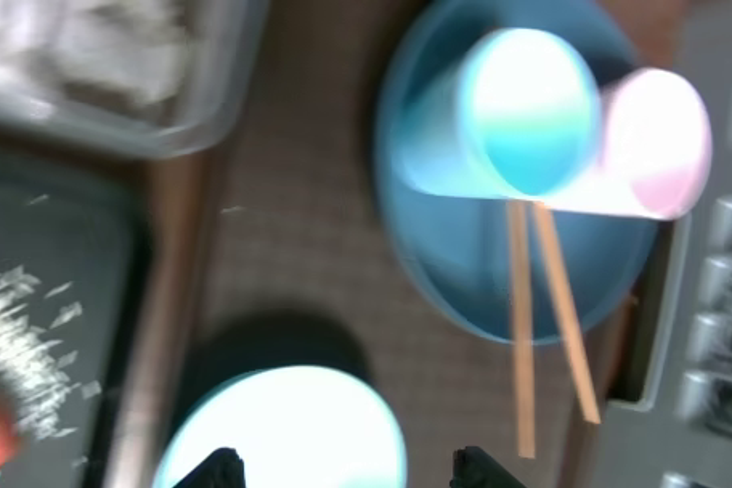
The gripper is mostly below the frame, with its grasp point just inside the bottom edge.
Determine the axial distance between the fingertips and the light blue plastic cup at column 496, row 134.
21.6cm.
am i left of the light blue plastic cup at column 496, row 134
Yep.
